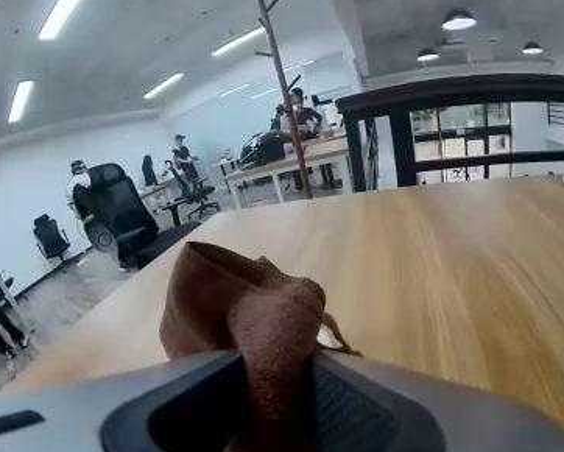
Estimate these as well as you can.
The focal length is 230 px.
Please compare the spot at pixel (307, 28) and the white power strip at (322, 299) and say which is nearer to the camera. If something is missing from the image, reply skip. skip
In this image, is the spot at pixel (335, 218) over 3 feet away from the camera? Yes or no? No.
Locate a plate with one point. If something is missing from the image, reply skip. skip
